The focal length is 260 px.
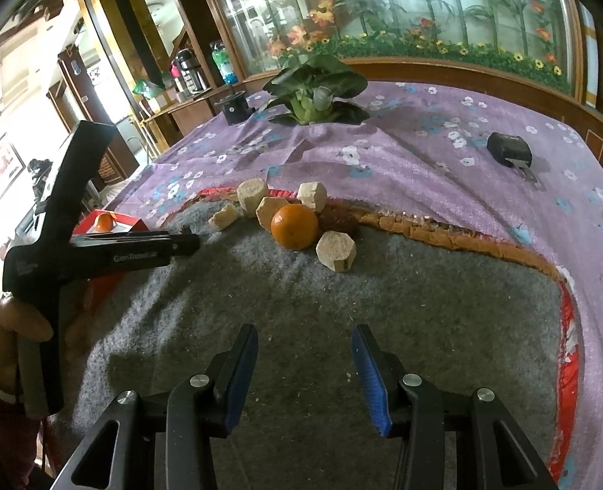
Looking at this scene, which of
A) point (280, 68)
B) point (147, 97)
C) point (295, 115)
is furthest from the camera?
point (147, 97)

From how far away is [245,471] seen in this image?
0.095 metres

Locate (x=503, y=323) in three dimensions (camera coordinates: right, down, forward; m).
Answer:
(0.120, 0.043, 0.111)

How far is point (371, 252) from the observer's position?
0.568 feet

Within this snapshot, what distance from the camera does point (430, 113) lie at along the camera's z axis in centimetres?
33.0

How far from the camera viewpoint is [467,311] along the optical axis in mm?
125

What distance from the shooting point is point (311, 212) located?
0.582 feet

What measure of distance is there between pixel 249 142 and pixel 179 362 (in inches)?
13.71

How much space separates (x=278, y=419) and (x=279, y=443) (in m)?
0.014

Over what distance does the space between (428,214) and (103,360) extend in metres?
0.306

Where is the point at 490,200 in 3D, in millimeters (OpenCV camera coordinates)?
(171, -45, 183)

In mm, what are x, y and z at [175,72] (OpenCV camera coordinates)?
(-950, -1354, 1458)

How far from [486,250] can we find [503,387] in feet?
0.296

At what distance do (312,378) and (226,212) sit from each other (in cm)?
15.4

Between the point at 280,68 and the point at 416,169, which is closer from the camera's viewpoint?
the point at 416,169

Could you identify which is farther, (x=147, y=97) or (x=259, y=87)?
(x=147, y=97)

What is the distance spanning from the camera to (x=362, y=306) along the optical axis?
149mm

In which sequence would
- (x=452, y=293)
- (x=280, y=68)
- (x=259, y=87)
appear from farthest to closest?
(x=259, y=87), (x=280, y=68), (x=452, y=293)

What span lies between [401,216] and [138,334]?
0.766 feet

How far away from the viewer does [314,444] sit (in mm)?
101

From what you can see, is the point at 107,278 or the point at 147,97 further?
the point at 147,97

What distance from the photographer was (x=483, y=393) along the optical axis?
57mm

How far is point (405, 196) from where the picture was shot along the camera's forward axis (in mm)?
205
